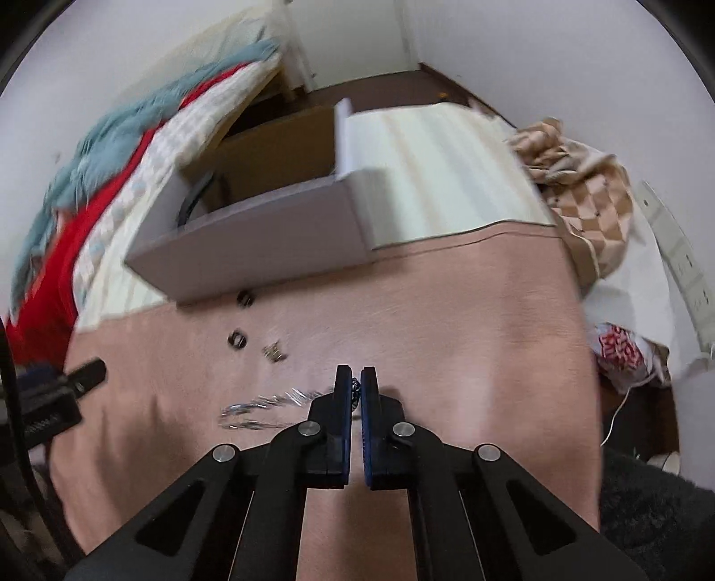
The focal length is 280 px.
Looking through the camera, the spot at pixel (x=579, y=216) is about 42.5 centimetres away.
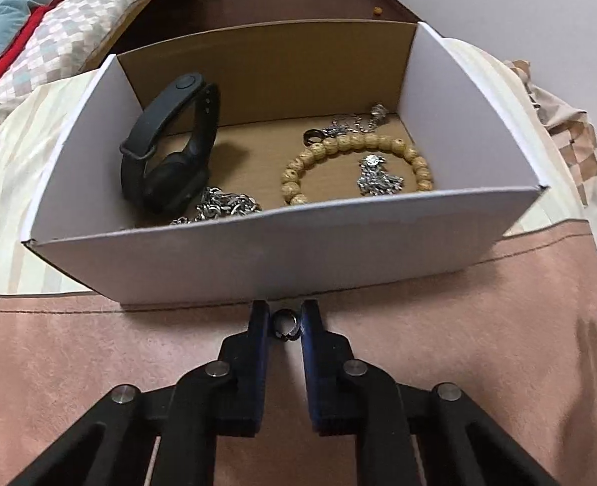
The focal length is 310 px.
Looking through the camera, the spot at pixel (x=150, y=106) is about 12.4 centimetres away.
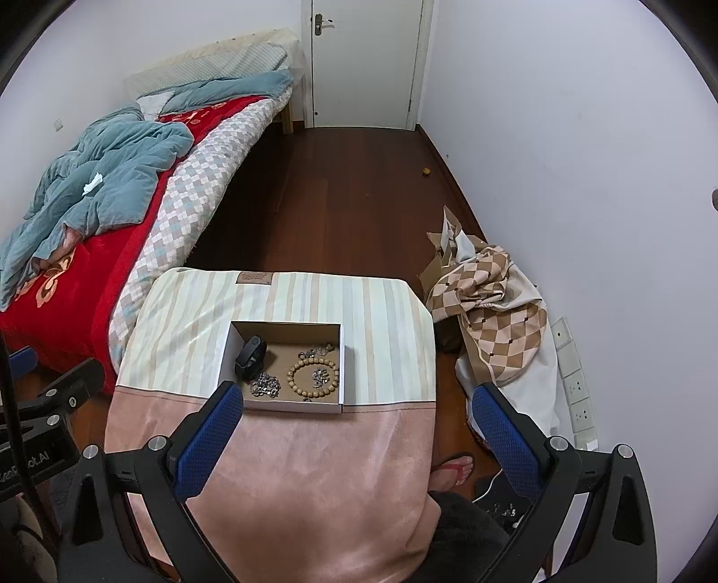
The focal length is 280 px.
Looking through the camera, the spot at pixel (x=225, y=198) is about 138.4 centimetres away.
